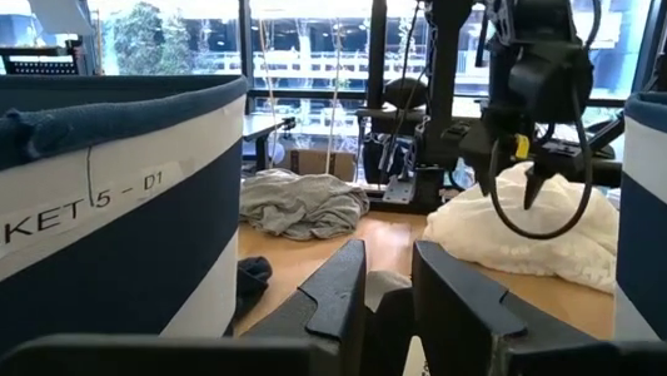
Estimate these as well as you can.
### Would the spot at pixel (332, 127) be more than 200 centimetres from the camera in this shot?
Yes

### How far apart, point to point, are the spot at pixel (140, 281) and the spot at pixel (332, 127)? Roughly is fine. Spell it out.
Three hundred thirty-four centimetres

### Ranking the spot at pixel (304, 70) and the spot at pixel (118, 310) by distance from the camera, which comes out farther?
The spot at pixel (304, 70)

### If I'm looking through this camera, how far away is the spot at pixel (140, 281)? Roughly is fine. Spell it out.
Fifteen centimetres

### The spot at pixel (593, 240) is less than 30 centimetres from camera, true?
No

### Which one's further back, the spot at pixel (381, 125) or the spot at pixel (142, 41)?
The spot at pixel (142, 41)

